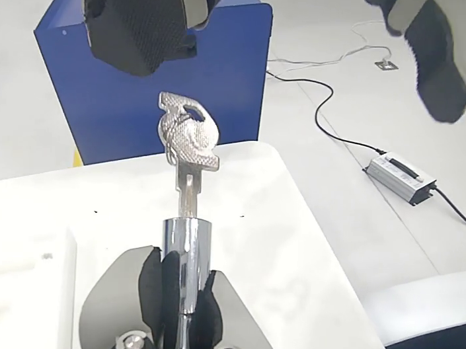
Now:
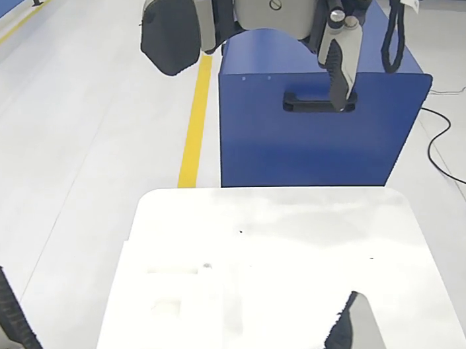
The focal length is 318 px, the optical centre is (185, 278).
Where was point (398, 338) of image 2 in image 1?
[278, 298]
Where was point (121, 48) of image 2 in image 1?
[1, 54]
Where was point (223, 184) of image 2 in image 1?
[83, 164]
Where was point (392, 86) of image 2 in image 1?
[231, 22]
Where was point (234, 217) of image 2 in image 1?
[88, 197]
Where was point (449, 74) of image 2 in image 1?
[326, 45]
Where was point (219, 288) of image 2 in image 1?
[59, 280]
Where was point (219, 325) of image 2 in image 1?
[56, 326]
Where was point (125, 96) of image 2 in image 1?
[6, 101]
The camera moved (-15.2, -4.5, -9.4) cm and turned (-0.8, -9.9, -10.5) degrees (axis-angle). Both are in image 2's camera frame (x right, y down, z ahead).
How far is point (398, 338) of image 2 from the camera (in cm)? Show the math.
In image 1: (278, 298)
Lens distortion: too large to triangulate
Estimated depth: about 50.0 cm
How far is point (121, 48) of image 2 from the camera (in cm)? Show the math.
In image 1: (1, 54)
Lens distortion: too large to triangulate
Estimated depth: about 284.3 cm
